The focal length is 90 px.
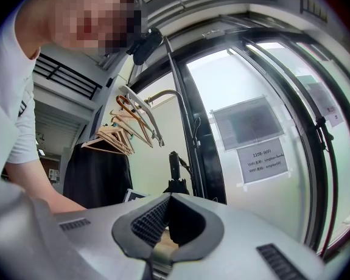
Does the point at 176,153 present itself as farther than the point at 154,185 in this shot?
No

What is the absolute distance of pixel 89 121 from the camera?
148.2 cm

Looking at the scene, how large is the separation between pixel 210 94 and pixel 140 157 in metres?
0.854

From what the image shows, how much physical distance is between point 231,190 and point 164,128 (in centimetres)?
70.8

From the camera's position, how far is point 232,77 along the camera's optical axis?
2.051 ft

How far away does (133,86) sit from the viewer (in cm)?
130.8

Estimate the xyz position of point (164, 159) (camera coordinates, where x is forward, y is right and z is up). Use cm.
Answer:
(72.4, -8.8, -15.4)

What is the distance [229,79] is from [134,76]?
1787 mm

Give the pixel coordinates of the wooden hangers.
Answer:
[128, 119]

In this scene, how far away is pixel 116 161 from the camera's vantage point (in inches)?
25.42

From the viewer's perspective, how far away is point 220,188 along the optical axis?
18.61 inches

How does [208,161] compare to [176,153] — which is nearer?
[176,153]

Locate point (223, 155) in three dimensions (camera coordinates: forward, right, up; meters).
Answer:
(0.526, 0.297, -0.093)

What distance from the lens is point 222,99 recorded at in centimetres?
62.3

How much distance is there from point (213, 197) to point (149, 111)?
607 millimetres

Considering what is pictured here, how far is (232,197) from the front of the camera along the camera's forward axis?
0.425 meters

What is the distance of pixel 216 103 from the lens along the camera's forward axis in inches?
25.30

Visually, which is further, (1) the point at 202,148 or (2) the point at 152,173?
(2) the point at 152,173
